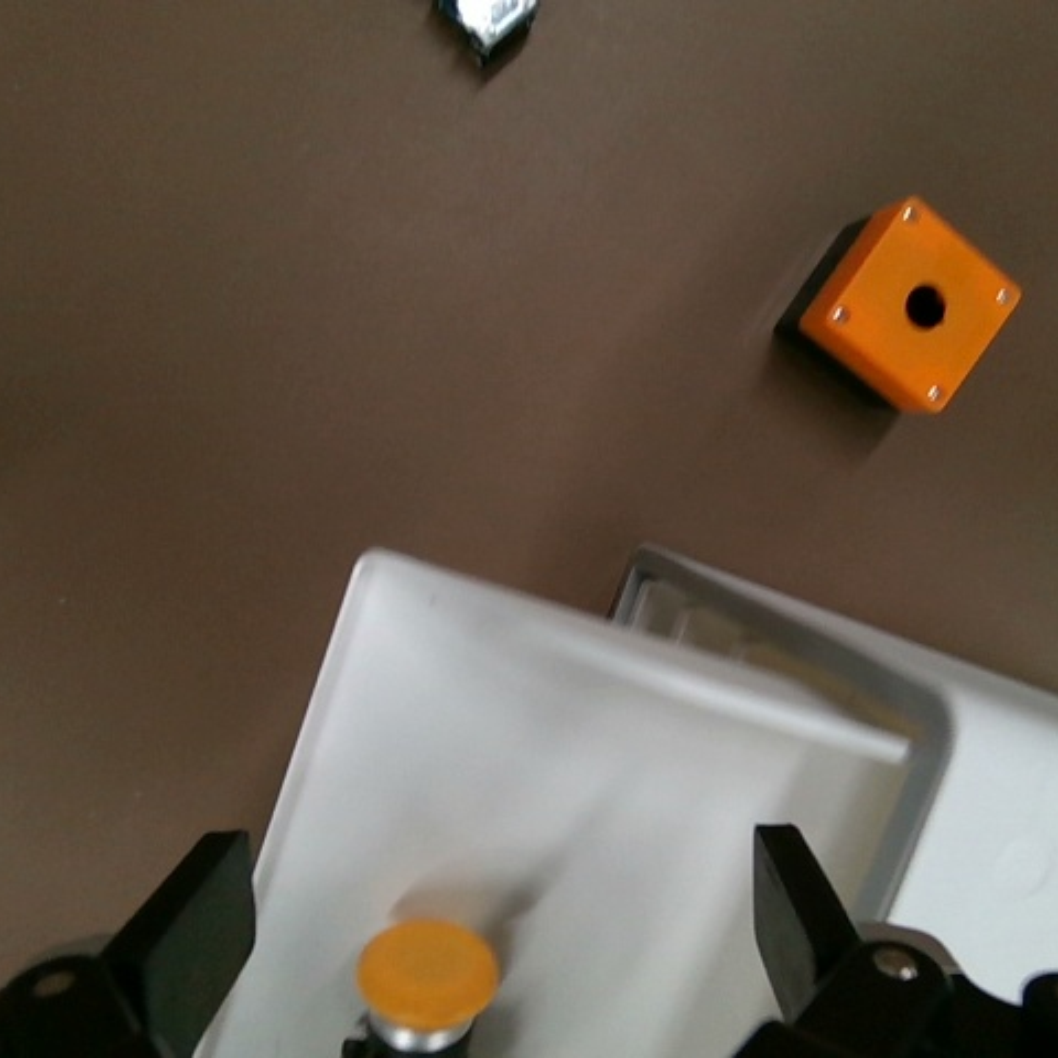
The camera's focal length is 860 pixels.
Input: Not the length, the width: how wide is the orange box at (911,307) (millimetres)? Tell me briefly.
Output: Around 85mm across.
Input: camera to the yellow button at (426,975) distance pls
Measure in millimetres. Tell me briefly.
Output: Maybe 232mm.
